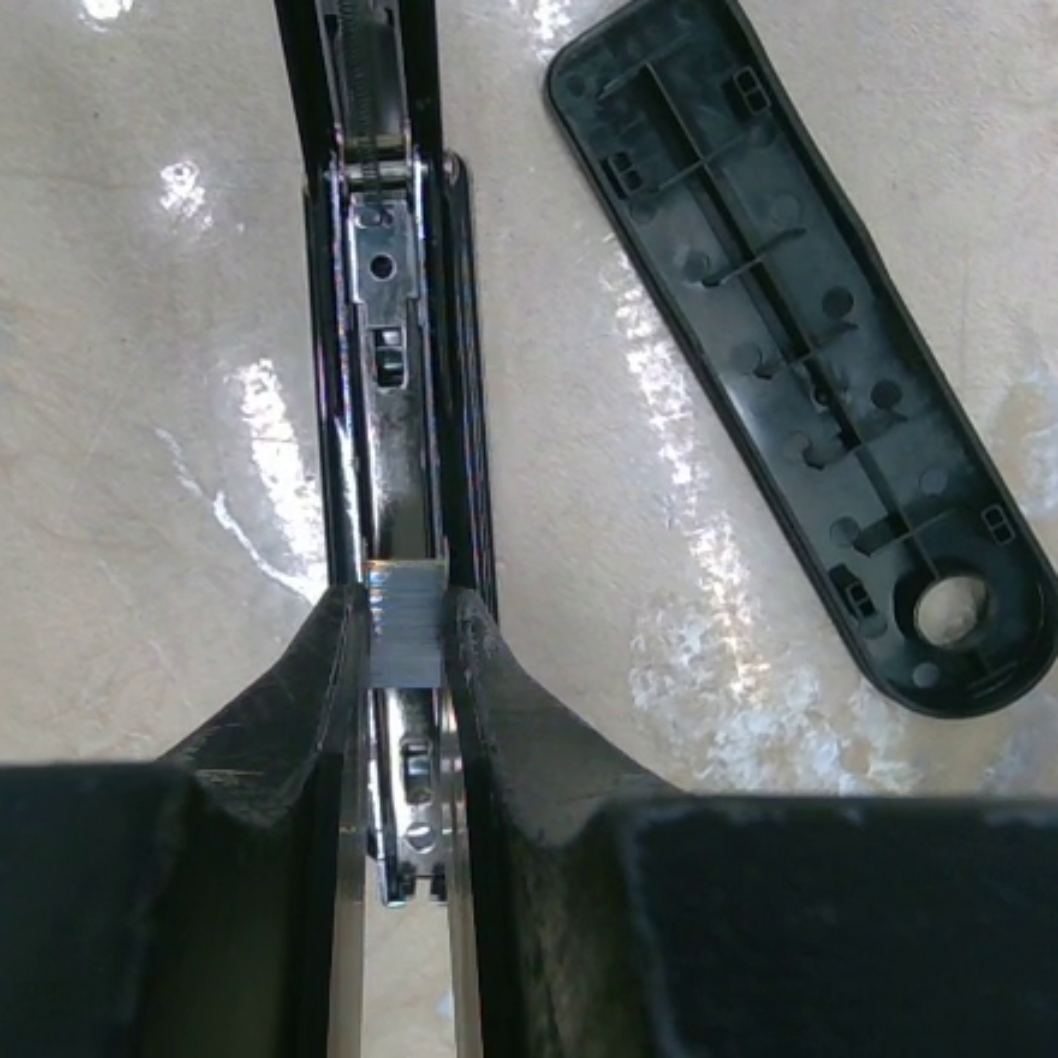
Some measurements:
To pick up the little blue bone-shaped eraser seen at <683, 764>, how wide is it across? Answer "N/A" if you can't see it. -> N/A
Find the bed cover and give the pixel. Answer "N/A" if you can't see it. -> N/A
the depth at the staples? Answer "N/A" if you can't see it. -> Around 15.1 cm.
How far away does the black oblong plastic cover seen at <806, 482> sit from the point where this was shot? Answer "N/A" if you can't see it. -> Around 19.0 cm.
